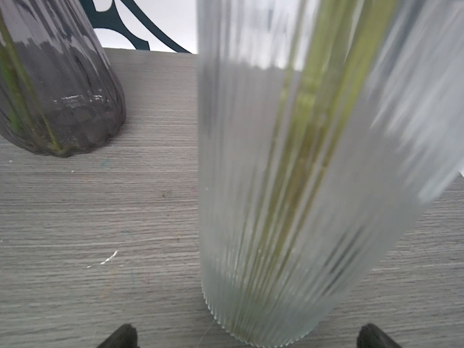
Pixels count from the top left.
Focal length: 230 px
Input: Is the gripper going to be short of the thin green stalk located at (12, 77) even after moving 6 cm in the direction it points? (Y/N)
Output: Y
Input: pointing at the thin green stalk located at (12, 77): required horizontal and vertical move
No need to be exact.
Output: 16 cm to the left, 9 cm up
